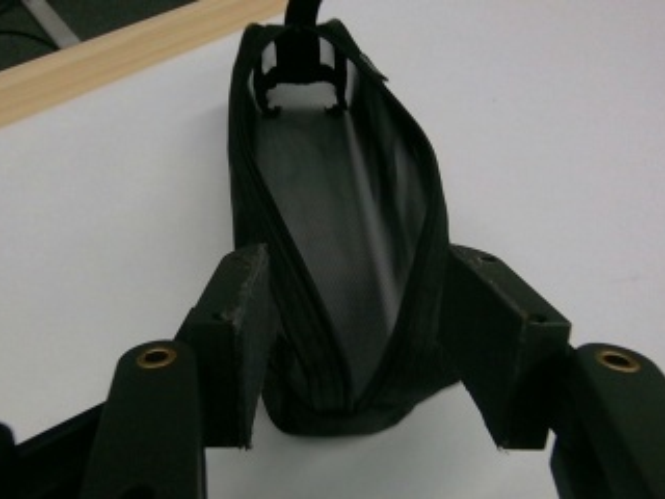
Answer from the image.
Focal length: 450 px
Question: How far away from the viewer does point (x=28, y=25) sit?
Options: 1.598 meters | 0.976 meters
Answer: 1.598 meters

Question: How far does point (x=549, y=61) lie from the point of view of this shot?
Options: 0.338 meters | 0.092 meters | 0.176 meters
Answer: 0.338 meters

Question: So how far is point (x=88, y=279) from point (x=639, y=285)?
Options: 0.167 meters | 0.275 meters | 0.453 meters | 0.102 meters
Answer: 0.275 meters

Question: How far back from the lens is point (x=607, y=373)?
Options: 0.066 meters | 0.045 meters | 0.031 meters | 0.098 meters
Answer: 0.066 meters

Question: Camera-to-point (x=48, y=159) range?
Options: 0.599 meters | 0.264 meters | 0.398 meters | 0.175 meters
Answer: 0.264 meters

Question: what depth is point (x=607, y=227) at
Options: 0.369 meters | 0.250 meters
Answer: 0.250 meters

